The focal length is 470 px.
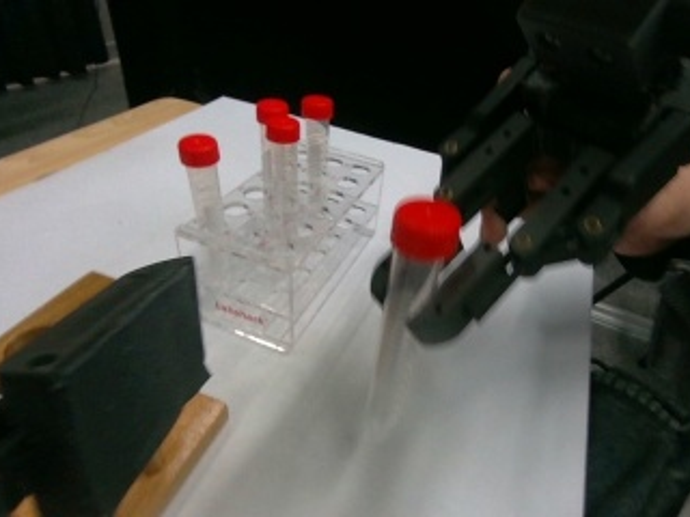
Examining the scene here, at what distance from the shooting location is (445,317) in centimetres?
15.2

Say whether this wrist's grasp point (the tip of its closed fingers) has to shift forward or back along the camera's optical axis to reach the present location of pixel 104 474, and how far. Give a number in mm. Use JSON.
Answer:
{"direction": "back", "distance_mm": 48}

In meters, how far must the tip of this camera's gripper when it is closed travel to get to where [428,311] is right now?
0.043

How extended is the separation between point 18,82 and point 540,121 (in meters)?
2.563

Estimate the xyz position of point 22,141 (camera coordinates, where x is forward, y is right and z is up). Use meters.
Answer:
(1.800, -1.174, 0.430)

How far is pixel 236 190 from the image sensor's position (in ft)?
1.095

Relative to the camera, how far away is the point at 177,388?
0.266 feet

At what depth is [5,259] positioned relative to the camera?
1.200ft

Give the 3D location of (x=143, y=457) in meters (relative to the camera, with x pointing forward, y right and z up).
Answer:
(0.073, -0.030, -0.030)

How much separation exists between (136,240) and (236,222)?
0.451 feet

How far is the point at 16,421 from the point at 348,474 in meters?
0.217

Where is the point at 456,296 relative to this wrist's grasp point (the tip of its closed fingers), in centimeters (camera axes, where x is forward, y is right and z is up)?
(4.0, 1.8, -0.5)

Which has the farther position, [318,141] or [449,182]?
[318,141]

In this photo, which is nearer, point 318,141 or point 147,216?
point 318,141

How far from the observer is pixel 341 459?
255 millimetres

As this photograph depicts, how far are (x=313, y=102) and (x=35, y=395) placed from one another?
0.968 ft

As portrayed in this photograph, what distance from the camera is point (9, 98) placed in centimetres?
211.4

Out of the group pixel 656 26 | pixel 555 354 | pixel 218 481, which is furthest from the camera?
pixel 555 354

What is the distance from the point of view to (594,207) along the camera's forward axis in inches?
5.87

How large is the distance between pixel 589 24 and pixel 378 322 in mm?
237

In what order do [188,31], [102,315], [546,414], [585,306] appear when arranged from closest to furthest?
[102,315]
[546,414]
[585,306]
[188,31]

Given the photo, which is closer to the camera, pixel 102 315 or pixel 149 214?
pixel 102 315

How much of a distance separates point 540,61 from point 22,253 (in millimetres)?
382

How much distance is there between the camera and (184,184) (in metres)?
0.472

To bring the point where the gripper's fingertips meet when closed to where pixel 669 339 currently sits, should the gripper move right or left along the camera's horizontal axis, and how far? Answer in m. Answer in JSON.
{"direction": "right", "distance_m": 0.040}

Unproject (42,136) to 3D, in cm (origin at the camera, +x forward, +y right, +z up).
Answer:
(183.4, -112.8, 45.6)

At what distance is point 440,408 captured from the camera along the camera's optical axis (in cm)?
28.4
